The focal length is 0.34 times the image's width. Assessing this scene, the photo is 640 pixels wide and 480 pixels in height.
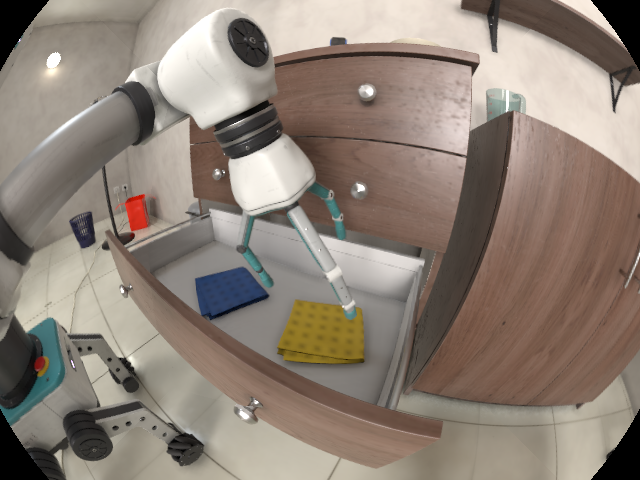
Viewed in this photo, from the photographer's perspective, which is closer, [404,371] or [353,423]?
[353,423]

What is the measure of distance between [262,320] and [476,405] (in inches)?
29.69

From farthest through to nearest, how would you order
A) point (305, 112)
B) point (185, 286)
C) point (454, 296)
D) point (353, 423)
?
point (185, 286), point (454, 296), point (305, 112), point (353, 423)

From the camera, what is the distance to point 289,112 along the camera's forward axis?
0.412 metres

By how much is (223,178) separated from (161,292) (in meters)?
0.421

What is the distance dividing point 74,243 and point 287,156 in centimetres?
269.4

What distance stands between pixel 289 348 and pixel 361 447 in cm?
22.8

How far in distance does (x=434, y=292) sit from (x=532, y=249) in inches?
18.46

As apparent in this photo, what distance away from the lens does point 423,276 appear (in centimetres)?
51.3

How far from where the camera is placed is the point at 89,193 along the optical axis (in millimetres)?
1529

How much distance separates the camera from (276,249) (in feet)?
2.066

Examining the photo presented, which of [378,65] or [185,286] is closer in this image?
[378,65]

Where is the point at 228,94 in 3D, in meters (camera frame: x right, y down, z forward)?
(-0.064, -0.102, 0.119)

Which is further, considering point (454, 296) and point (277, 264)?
point (277, 264)

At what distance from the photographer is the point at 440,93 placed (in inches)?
10.82

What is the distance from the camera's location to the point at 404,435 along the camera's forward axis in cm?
11.2

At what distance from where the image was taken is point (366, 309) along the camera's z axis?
1.575 ft

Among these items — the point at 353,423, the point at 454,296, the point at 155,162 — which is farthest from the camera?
the point at 155,162

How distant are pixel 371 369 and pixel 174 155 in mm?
1839

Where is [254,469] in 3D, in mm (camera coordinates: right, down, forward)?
(-166, 580, 311)

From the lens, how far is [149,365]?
0.525 m

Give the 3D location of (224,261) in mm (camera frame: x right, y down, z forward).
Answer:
(-298, 67, 633)

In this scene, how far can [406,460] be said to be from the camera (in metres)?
0.334
